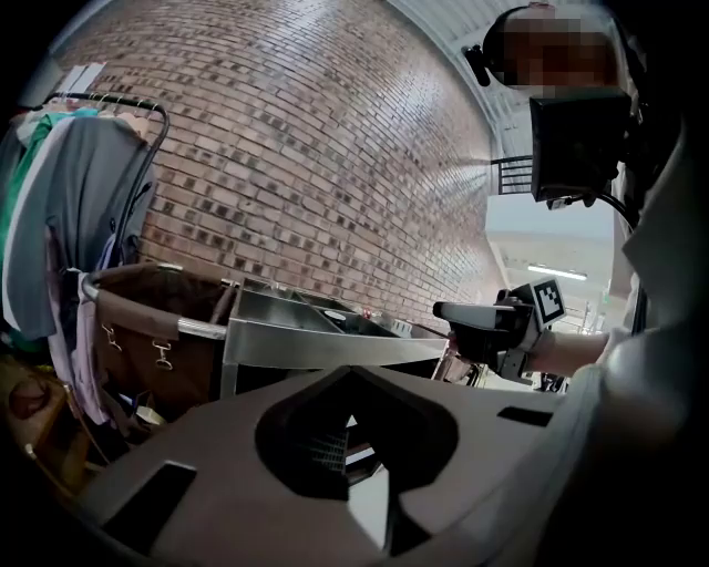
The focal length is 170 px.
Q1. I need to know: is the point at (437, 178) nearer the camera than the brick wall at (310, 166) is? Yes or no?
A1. No

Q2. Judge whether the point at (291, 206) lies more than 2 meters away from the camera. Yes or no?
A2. No

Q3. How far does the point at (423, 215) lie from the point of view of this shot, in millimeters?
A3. 1175 millimeters

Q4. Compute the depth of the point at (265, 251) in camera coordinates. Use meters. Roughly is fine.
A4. 0.66 meters

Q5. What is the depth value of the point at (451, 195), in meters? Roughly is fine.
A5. 1.37 meters

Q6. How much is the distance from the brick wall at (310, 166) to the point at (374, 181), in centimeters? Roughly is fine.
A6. 39 centimeters

